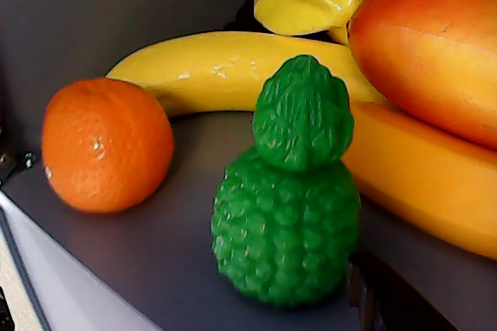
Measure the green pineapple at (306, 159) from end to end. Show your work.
Real size ≈ 6.5 cm
Endpoints: (257, 297), (336, 78)
Apparent size = √((336 − 257)² + (297 − 78)²) = 233 px
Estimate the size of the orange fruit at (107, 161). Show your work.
Real size ≈ 5.1 cm
Endpoints: (107, 79), (107, 212)
Apparent size = 212 − 79 = 133 px
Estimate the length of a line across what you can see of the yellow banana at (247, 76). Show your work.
Real size ≈ 3.7 cm
Endpoints: (245, 32), (249, 109)
Apparent size = √((249 − 245)² + (109 − 32)²) = 77 px
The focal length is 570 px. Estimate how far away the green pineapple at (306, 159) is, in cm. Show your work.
Depth = focal length × real size ÷ apparent size = 570 × 6.5 ÷ 233 = 15.9 cm
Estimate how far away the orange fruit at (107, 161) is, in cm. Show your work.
Depth = focal length × real size ÷ apparent size = 570 × 5.1 ÷ 133 = 21.9 cm
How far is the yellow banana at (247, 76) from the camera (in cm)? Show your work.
Depth = focal length × real size ÷ apparent size = 570 × 3.7 ÷ 77 = 27.4 cm
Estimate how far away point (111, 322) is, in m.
0.199
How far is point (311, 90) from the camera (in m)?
0.138
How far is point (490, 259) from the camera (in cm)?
17.7
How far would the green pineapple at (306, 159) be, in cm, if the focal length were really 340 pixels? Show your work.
Depth = focal length × real size ÷ apparent size = 340 × 6.5 ÷ 233 = 9.5 cm
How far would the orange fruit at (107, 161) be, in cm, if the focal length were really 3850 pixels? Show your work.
Depth = focal length × real size ÷ apparent size = 3850 × 5.1 ÷ 133 = 147.6 cm
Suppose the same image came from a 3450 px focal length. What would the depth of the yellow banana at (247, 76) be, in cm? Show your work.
Depth = focal length × real size ÷ apparent size = 3450 × 3.7 ÷ 77 = 165.8 cm
